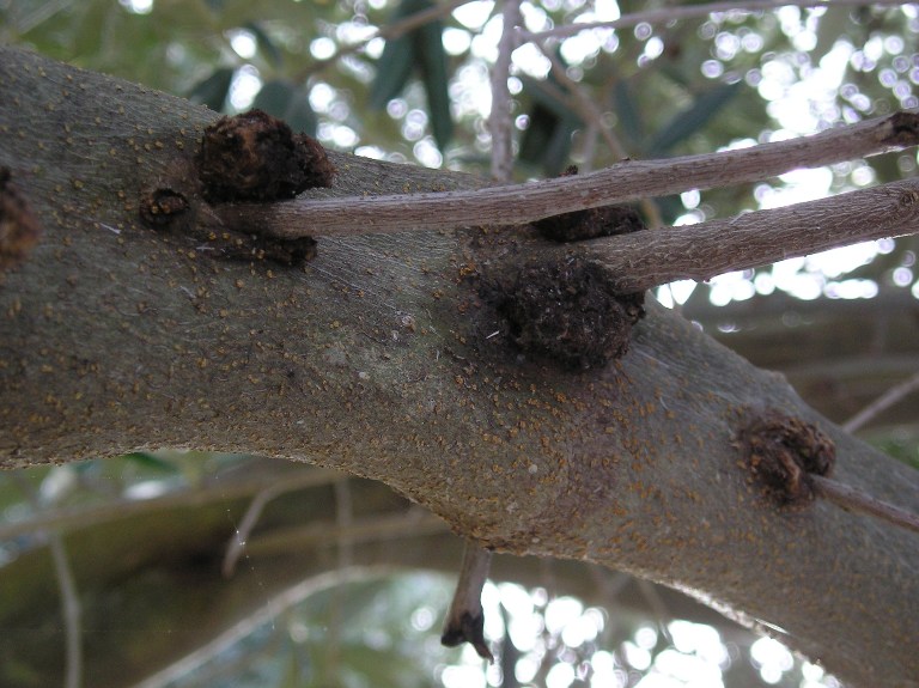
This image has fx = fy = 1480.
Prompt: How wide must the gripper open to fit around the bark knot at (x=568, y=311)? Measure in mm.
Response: 21

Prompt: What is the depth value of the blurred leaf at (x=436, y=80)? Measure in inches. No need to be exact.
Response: 21

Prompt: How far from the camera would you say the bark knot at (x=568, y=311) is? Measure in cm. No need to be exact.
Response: 28

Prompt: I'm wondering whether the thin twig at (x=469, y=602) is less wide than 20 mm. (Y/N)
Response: Y.

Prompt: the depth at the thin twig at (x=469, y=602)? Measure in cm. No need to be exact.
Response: 32

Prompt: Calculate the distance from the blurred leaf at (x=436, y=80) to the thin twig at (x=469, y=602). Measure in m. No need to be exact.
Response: 0.26

